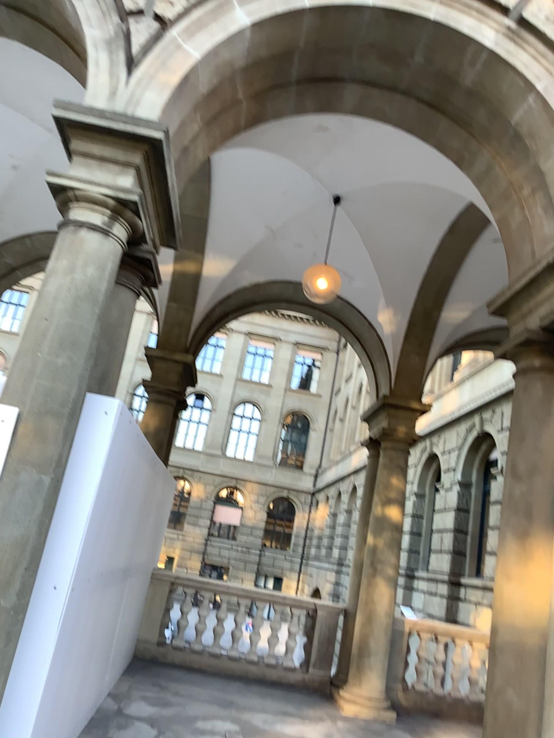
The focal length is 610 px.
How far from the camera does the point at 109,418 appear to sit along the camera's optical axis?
345 cm

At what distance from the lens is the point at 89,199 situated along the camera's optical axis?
3.30 meters

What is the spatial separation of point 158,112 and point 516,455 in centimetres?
302

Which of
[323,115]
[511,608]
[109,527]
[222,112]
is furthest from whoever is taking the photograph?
[323,115]

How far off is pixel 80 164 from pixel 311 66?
1877mm

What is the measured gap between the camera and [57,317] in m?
3.11

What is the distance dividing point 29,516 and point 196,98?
2637mm

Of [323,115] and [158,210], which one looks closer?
[158,210]

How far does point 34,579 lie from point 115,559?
1.50 m

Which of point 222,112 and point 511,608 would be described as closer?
point 511,608

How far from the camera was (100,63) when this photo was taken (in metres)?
3.60

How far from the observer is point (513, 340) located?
4242mm

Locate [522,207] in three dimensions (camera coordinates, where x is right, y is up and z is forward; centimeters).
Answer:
(174, 109, 434)

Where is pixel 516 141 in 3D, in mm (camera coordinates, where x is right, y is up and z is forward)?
(1625, 1487, 4145)

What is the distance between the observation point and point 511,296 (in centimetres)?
438

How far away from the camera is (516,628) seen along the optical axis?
11.7 ft

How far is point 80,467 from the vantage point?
3.19 m

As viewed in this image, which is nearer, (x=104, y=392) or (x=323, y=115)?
(x=104, y=392)

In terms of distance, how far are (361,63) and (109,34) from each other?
1708 mm

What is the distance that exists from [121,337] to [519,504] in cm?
269

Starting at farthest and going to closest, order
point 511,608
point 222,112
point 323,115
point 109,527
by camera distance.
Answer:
point 323,115 > point 222,112 > point 109,527 > point 511,608

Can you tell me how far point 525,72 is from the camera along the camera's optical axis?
12.4ft

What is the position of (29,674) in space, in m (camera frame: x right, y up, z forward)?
(-1.20, -1.52, 2.98)
